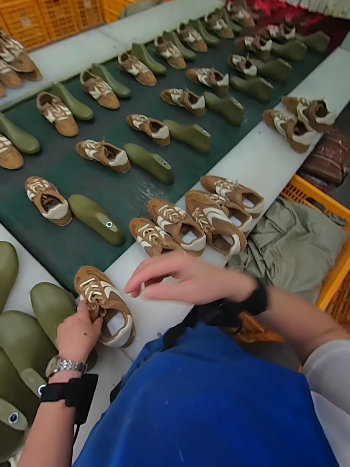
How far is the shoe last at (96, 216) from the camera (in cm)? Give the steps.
Opposite edges: (68, 197), (125, 240)
Actual size across the view ≈ 22.2 cm
Size in pixels = √((125 - 68)² + (240 - 197)²) = 71 px
Focal length ≈ 210 px
Distance = focal length · actual size / size in pixels = 210 · 22.2 / 71 = 65.7 cm
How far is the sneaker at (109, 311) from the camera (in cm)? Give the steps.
Opposite edges: (85, 265), (125, 347)
Actual size across the view ≈ 21.9 cm
Size in pixels = √((125 - 85)² + (347 - 265)²) = 91 px
Distance = focal length · actual size / size in pixels = 210 · 21.9 / 91 = 50.5 cm
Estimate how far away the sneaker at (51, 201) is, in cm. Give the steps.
Opposite edges: (29, 177), (68, 224)
Actual size across the view ≈ 19.8 cm
Size in pixels = √((68 - 29)² + (224 - 177)²) = 61 px
Distance = focal length · actual size / size in pixels = 210 · 19.8 / 61 = 68.2 cm
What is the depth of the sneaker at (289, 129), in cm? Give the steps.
Opposite edges: (264, 111), (309, 147)
Actual size across the view ≈ 23.1 cm
Size in pixels = √((309 - 264)² + (147 - 111)²) = 58 px
Distance = focal length · actual size / size in pixels = 210 · 23.1 / 58 = 83.6 cm
